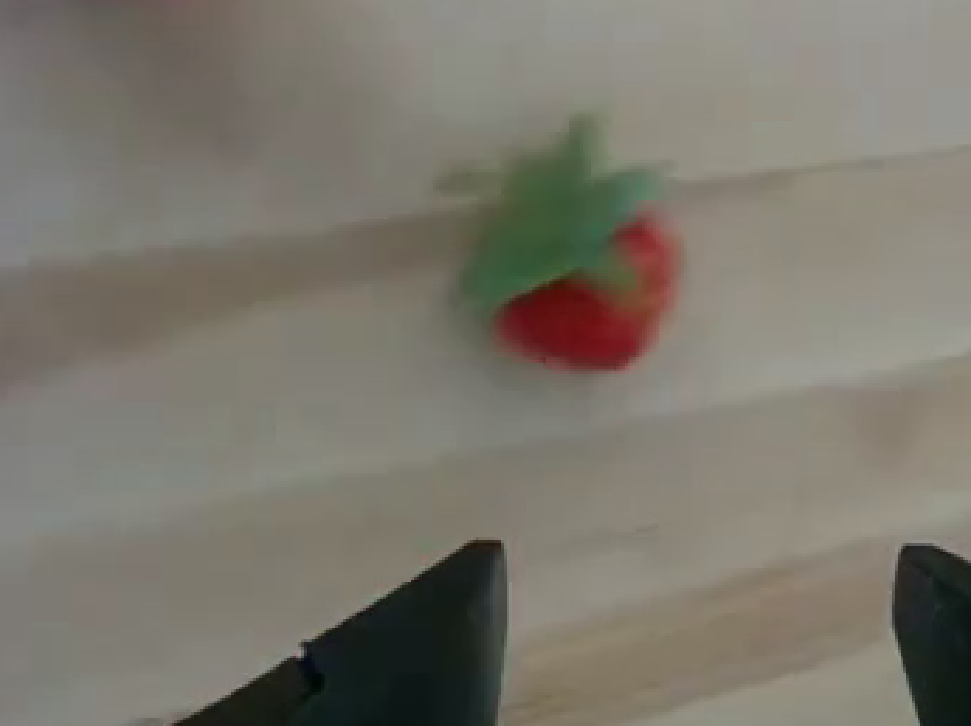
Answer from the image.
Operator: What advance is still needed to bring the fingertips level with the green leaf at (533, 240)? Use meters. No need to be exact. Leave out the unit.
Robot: 0.07
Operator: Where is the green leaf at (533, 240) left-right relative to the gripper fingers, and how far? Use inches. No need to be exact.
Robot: 1 left
